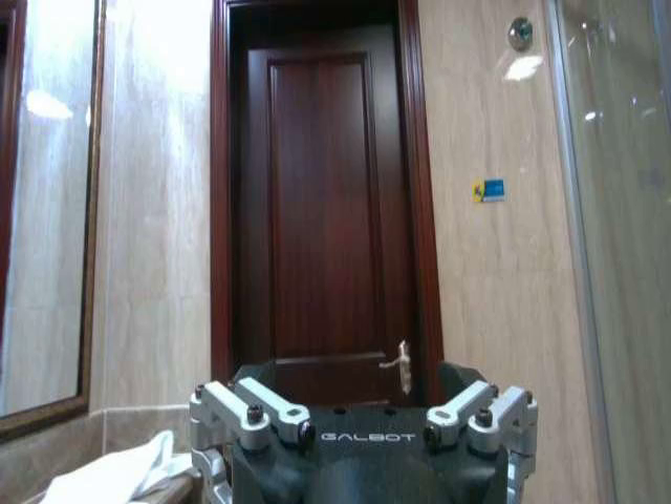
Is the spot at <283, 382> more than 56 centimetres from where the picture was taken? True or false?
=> True.
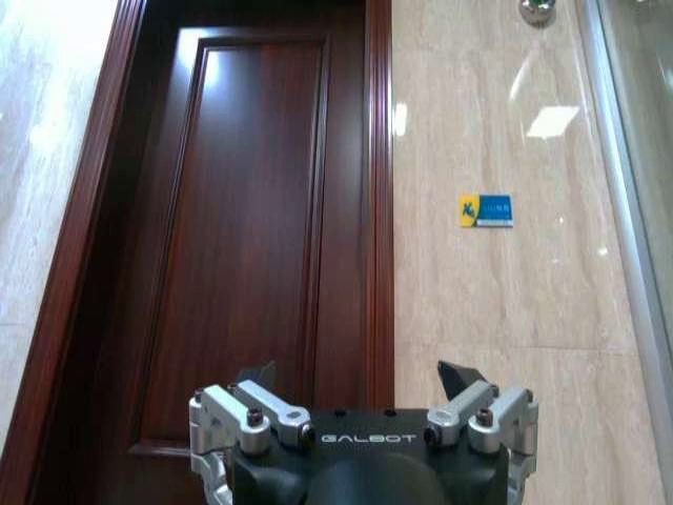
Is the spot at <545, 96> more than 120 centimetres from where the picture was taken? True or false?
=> False.
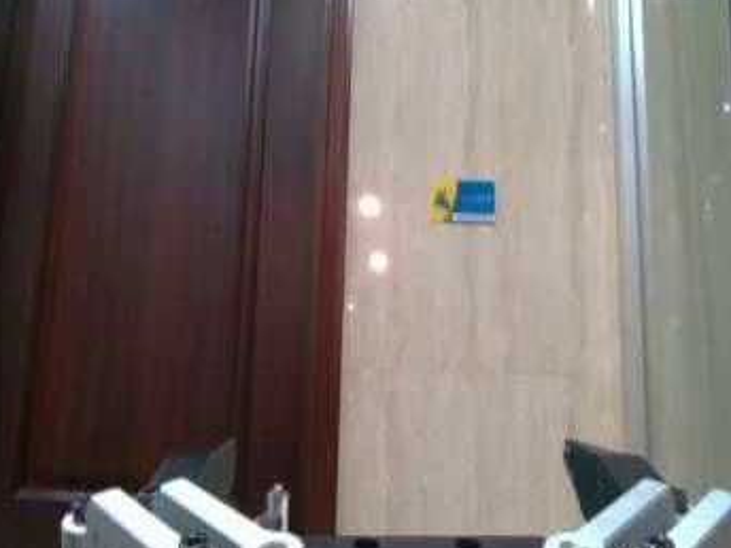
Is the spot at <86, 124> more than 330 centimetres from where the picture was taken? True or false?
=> False.
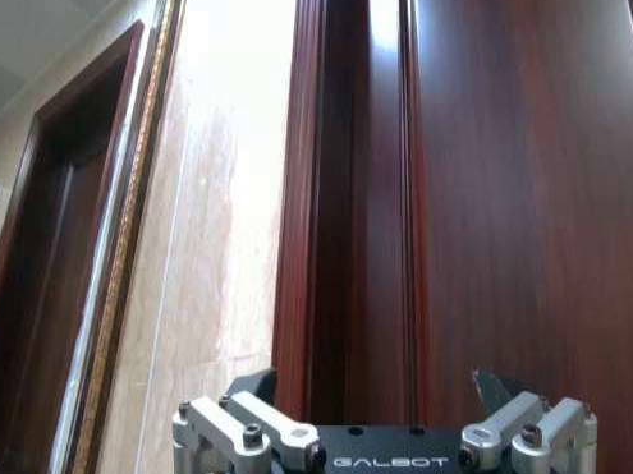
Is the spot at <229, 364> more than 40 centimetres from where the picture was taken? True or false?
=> True.
